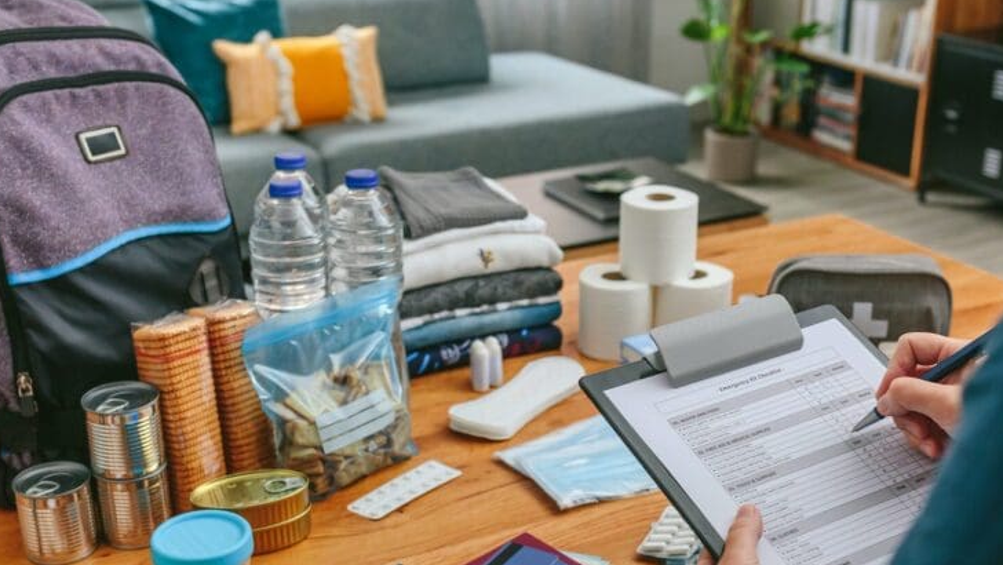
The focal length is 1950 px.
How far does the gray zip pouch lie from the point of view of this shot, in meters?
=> 1.8 meters
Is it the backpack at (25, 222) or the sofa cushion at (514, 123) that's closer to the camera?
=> The backpack
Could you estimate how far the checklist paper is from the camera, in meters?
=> 1.4 meters
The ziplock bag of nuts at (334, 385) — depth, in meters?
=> 1.6 meters
